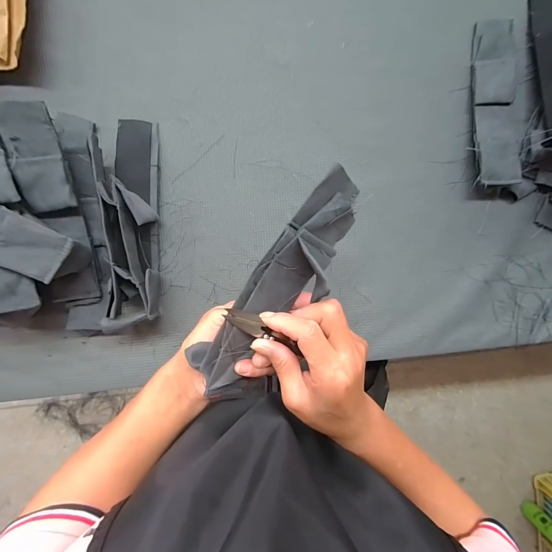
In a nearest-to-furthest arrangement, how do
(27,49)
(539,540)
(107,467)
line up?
(107,467), (27,49), (539,540)

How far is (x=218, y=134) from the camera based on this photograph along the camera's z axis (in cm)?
33.8

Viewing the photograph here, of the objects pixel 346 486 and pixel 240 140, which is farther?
pixel 240 140

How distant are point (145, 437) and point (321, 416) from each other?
15.7 cm

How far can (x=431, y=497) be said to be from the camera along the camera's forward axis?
0.800ft

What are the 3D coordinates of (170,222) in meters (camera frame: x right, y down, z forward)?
(-0.126, -0.064, 0.341)

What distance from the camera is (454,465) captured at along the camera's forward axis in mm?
1210

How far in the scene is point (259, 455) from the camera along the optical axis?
0.19 m

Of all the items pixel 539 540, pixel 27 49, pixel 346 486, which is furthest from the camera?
pixel 539 540

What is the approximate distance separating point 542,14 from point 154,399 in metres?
0.61

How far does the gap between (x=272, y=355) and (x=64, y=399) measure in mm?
1469

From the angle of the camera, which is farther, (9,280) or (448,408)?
(448,408)

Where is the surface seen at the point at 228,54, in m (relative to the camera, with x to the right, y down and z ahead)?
(-0.057, -0.265, 0.341)

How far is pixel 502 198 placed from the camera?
35.6 centimetres

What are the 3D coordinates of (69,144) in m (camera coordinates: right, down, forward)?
(-0.240, -0.153, 0.329)

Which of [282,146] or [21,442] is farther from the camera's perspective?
[21,442]

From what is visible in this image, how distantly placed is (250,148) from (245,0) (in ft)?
0.58

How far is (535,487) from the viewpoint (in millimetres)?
1209

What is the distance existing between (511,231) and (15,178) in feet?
1.82

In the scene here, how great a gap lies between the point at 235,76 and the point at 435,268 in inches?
13.46

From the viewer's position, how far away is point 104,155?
0.33 metres

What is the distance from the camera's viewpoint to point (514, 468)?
121.0 centimetres

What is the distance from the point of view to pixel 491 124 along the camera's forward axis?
0.33 metres
